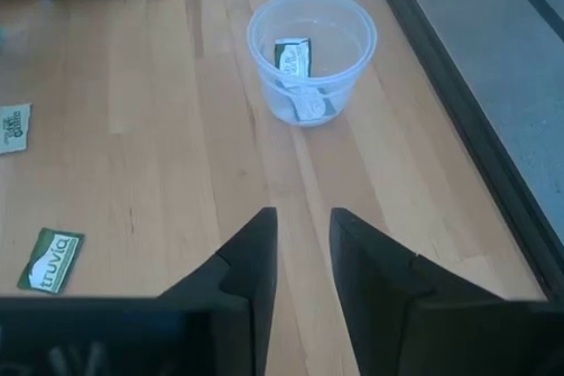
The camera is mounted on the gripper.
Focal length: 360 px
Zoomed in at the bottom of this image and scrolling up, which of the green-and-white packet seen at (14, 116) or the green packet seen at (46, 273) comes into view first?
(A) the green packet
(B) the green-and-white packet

(A)

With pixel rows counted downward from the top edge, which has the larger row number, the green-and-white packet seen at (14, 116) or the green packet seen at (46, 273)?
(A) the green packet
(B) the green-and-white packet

(A)

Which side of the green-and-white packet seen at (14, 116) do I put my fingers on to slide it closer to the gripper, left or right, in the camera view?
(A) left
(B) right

(A)

